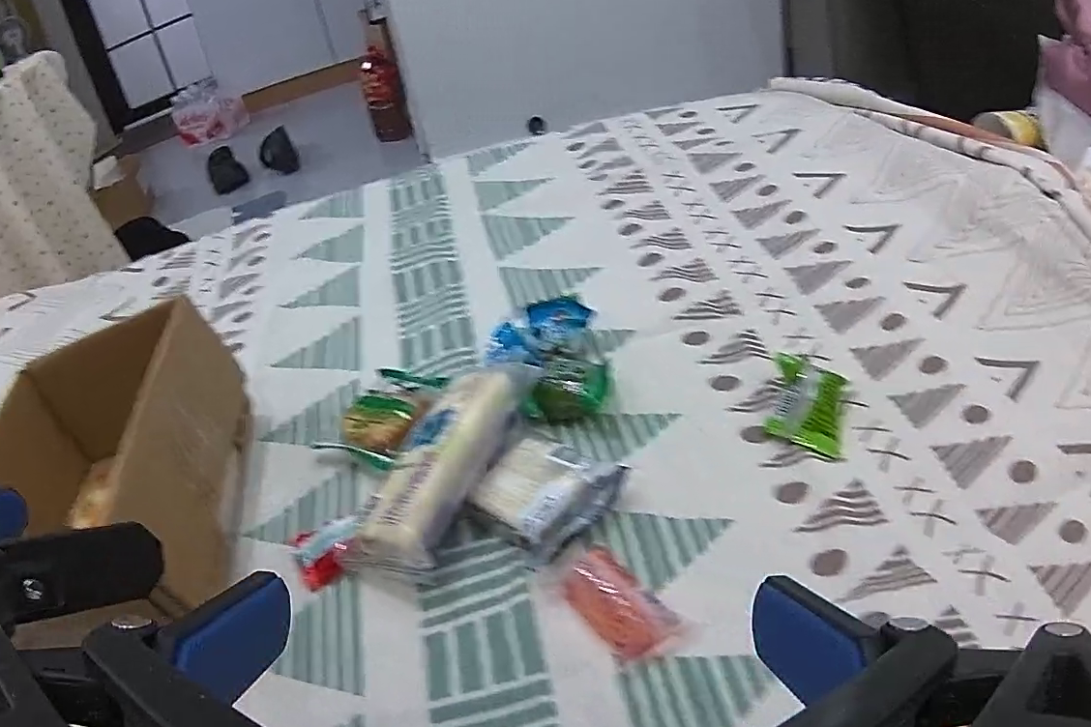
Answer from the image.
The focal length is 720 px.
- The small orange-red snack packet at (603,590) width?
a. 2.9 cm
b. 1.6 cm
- a.
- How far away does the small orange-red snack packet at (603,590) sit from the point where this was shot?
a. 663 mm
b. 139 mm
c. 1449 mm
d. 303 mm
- d.
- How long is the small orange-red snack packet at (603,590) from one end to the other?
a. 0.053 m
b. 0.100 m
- a.
